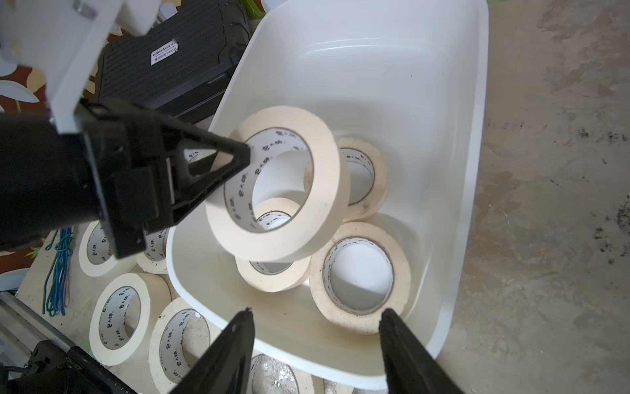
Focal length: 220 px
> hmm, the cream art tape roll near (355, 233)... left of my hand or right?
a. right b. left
a
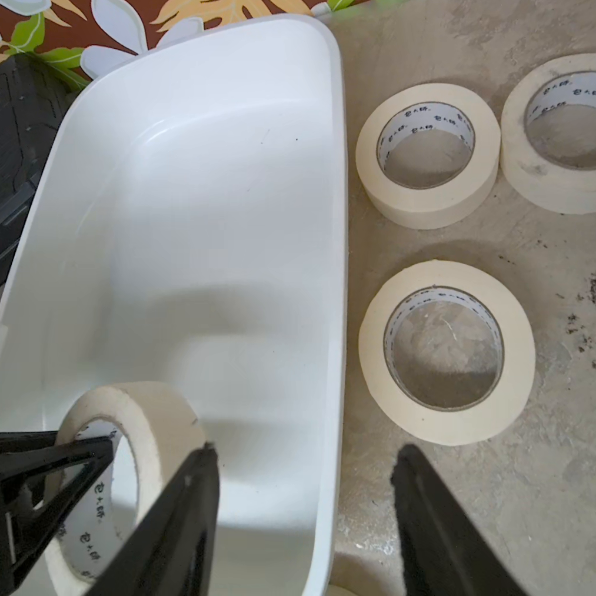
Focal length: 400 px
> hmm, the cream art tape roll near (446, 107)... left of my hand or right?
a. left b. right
b
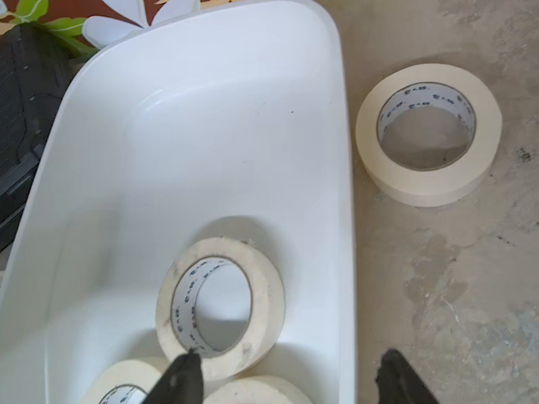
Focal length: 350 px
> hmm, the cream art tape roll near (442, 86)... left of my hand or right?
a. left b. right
b
